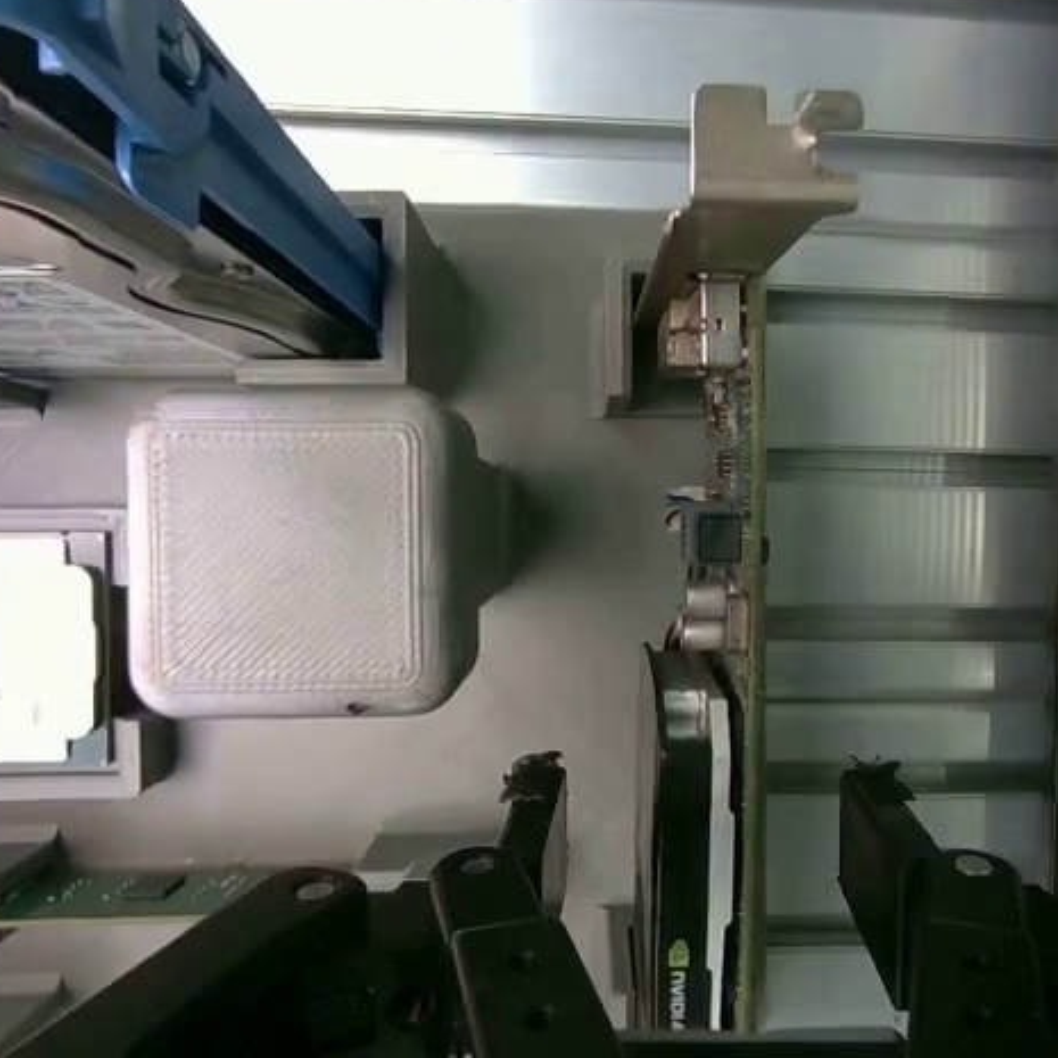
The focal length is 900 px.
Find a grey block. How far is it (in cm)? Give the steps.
Pixel: (294, 547)
Opposite edges: (316, 390), (316, 715)
Apparent size = 715 - 390 = 325 px
Actual size ≈ 2.8 cm
Depth = focal length · actual size / apparent size = 900 · 2.8 / 325 = 7.8 cm
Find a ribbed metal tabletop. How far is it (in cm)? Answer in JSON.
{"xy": [908, 513], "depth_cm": 22.7}
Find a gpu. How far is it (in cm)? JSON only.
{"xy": [715, 649], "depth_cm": 15.0}
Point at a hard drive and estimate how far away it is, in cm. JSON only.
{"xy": [67, 285], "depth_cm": 11.6}
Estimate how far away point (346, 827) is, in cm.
21.5
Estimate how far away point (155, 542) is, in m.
0.075
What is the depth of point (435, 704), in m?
0.079
